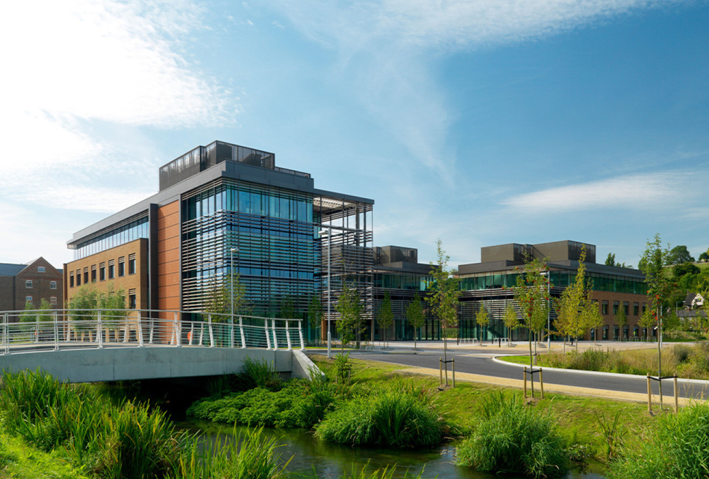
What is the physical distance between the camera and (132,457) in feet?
29.7

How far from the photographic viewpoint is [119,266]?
2036 inches

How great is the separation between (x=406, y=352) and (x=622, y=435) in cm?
2470

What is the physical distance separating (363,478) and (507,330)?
192ft

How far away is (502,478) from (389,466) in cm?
254

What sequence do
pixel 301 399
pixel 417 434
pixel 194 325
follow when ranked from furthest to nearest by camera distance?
pixel 194 325 → pixel 301 399 → pixel 417 434

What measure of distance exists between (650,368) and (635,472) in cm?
1451

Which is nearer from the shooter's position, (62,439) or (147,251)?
(62,439)

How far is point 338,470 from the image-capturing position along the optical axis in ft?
40.4

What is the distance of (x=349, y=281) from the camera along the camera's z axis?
152 ft

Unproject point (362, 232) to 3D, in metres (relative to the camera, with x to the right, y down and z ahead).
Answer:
(0.65, -0.56, 48.25)

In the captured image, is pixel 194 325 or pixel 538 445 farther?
pixel 194 325

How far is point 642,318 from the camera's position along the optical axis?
50.9 m

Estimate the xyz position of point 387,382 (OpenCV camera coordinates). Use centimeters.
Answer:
(113, 492, 1989)

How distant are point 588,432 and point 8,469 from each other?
11240mm

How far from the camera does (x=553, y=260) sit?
7195 cm

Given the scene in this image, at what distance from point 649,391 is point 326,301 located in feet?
120

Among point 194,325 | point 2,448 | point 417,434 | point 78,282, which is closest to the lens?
point 2,448

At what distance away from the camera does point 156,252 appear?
47.4 meters

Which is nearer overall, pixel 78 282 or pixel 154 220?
pixel 154 220

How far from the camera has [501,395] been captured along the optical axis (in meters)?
13.3

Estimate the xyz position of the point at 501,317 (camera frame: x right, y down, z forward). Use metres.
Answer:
(16.47, 8.80, 64.83)

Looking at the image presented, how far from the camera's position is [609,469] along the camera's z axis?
1053 cm
